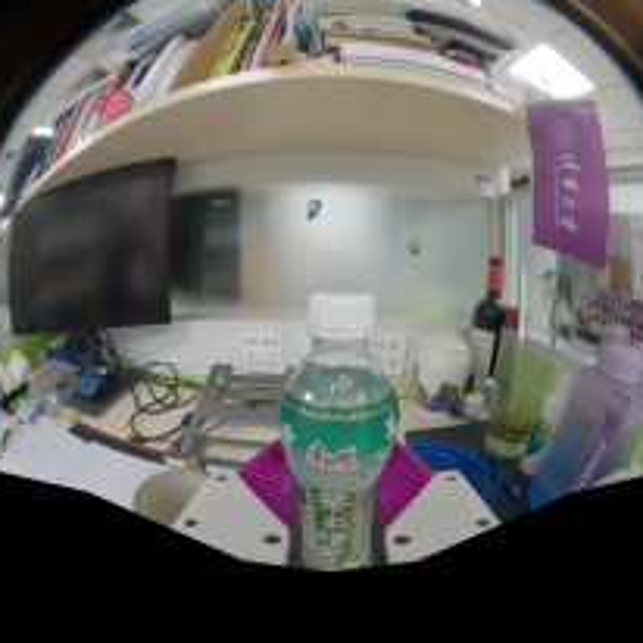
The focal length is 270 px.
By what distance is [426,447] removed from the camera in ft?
1.111

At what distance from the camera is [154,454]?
11.92 inches

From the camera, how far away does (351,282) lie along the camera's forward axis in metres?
0.508

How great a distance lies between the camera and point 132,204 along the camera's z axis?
37.7cm

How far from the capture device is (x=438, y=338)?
1.369 feet

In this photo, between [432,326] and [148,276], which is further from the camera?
[432,326]

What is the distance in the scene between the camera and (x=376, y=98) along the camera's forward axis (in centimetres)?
24.0

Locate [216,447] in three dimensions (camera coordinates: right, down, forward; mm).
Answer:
(-154, 183, 346)

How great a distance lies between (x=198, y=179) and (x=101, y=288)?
11.38 inches

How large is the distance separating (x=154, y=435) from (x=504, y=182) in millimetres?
803

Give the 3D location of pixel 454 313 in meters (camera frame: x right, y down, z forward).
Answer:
(0.274, -0.017, 0.519)

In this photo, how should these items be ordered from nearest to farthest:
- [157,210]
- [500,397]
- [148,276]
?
[500,397] → [157,210] → [148,276]

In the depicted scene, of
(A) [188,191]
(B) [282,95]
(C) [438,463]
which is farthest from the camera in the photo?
(A) [188,191]

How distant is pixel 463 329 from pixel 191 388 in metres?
0.572

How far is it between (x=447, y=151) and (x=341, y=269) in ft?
0.999

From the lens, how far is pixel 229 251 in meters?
0.496

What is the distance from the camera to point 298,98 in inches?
9.72

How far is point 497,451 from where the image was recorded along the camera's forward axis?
0.306 m

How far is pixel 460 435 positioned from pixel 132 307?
62.1cm

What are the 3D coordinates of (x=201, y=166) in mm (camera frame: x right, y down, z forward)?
(-242, -307, 440)

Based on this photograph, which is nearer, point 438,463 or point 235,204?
point 438,463

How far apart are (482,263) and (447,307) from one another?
12.3 cm
